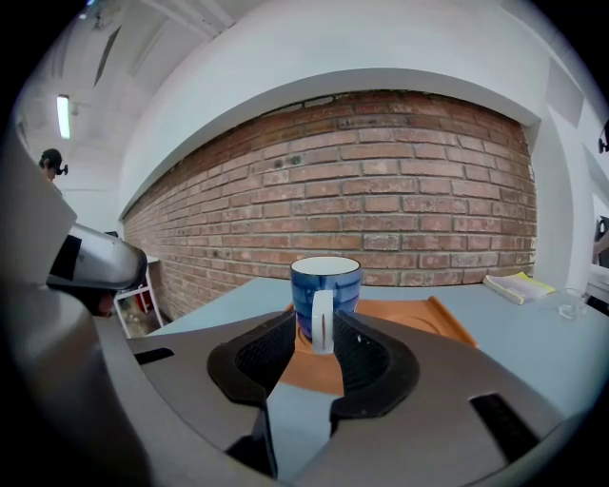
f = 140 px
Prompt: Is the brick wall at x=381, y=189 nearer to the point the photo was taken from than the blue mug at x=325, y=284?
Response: no

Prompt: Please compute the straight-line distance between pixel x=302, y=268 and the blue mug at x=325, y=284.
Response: I'd say 3.8 centimeters.

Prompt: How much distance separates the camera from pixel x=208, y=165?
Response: Its depth is about 60.5 centimeters.

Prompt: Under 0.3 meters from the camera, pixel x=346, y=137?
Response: no

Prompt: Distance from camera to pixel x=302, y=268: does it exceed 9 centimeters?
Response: yes

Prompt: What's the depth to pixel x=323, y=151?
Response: Somewhere near 43.3 centimeters.

